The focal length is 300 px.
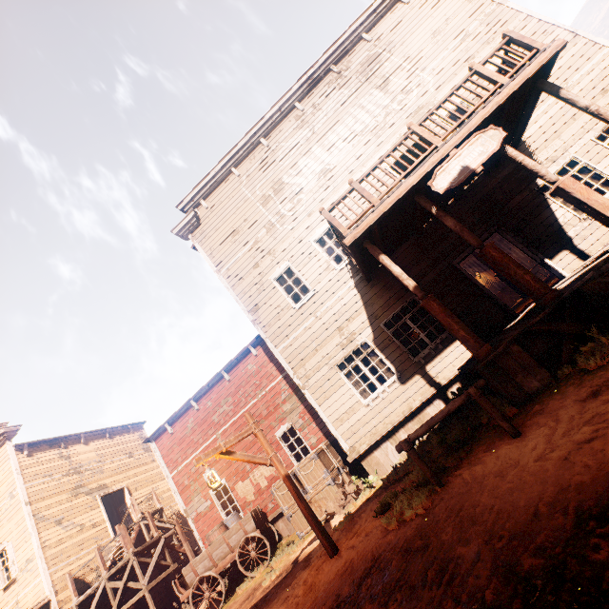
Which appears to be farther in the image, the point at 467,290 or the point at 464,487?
the point at 467,290

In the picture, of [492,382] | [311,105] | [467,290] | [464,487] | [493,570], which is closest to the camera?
[493,570]

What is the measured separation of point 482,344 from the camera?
20.2 ft

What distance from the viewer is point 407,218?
8555 mm

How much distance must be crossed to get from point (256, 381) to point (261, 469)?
3639mm

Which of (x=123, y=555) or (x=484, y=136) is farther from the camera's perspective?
(x=123, y=555)

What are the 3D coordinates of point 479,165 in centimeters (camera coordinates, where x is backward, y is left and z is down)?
(-643, -369, -295)

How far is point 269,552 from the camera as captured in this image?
10.2 metres

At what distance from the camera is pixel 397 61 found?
11.4 metres

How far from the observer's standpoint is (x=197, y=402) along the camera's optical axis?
14562 mm

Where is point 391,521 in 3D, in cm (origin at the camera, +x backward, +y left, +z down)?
(-516, -148, 369)

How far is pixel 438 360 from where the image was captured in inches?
350

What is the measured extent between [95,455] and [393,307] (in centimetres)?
1982

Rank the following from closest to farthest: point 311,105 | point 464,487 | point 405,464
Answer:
1. point 464,487
2. point 405,464
3. point 311,105

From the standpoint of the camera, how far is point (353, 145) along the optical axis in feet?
37.1

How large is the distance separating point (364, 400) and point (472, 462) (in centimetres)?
436

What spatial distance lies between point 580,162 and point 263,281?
10364 millimetres

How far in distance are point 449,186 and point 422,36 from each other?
8.92 m

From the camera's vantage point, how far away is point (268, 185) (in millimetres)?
12234

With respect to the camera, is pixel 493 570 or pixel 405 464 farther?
pixel 405 464

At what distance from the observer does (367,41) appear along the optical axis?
12.1 meters

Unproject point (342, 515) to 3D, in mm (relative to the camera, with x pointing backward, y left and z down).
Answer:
(-8672, -1070, 6003)

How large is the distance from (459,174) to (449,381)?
5546 mm
